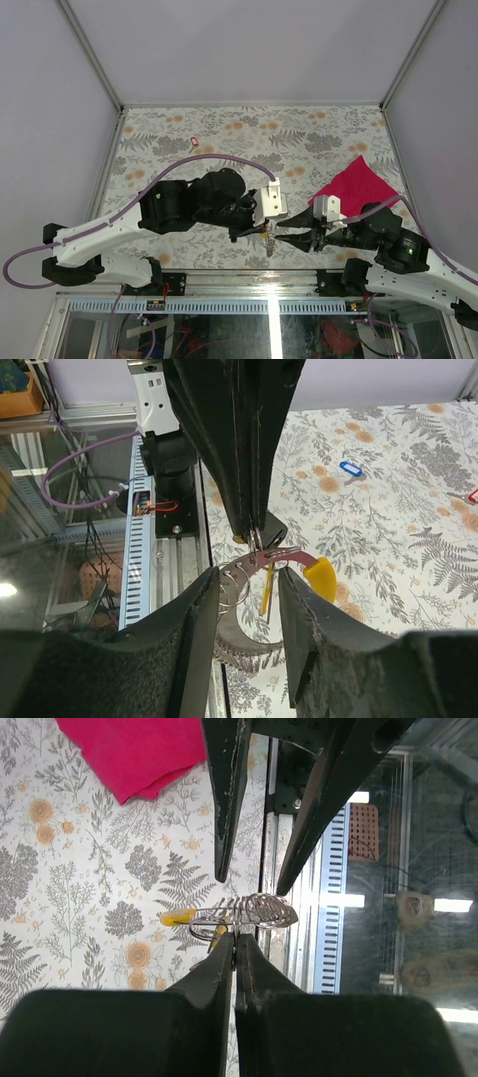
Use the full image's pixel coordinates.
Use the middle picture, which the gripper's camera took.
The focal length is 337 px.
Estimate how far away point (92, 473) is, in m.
0.631
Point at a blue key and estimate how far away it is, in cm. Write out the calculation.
Position in the image: (349, 469)
Edge pixels: (340, 461), (361, 474)
Apparent size = sqrt((361 - 340)**2 + (474 - 461)**2) = 25 px
Real size ~ 4.9 cm
Distance from the camera = focal length * real size / apparent size = 337 * 4.9 / 25 = 66.1 cm
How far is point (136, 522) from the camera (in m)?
0.557
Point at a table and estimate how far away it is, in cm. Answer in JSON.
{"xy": [403, 544], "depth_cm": 55.2}
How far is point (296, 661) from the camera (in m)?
0.090
